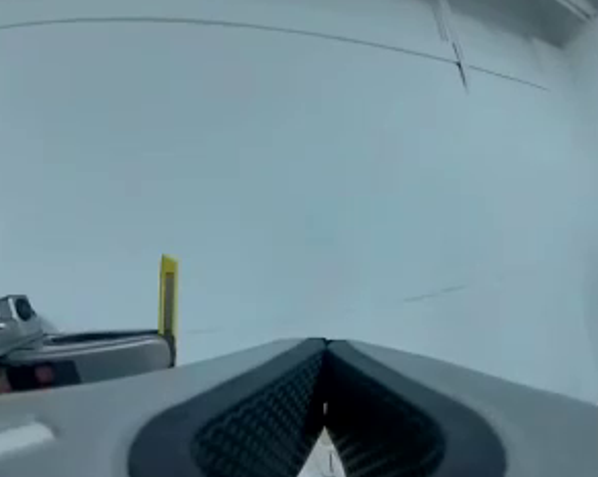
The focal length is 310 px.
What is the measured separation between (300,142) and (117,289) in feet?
2.39

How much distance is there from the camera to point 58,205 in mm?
827

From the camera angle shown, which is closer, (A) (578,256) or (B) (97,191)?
(B) (97,191)

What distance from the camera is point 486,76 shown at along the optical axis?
1.27m

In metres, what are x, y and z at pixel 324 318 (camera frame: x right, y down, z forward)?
(0.078, 0.253, 0.973)

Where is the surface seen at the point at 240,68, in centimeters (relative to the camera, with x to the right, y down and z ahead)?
(-21.8, -59.1, 98.8)

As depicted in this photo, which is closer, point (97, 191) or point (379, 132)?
point (97, 191)

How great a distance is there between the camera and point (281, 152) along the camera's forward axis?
993 mm

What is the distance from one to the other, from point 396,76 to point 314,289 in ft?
3.01

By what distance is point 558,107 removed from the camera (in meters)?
1.39

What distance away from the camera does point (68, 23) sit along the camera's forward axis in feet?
2.81

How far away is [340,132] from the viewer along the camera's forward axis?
1.05 meters

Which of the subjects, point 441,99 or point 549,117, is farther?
point 549,117

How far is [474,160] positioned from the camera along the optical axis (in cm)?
117.6

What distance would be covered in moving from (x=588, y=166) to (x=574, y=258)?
2.180 feet

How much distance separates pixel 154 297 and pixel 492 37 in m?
2.05

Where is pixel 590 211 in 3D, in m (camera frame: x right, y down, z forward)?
(1.692, -0.099, 1.354)

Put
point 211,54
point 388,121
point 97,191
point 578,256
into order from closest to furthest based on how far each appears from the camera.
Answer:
point 97,191 < point 211,54 < point 388,121 < point 578,256

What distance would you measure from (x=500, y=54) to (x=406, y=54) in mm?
713

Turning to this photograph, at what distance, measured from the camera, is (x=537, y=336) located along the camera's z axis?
3.805ft

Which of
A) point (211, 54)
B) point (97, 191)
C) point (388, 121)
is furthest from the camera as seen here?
point (388, 121)

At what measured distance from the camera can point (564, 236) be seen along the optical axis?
49.98 inches

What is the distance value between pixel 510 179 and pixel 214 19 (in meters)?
1.45
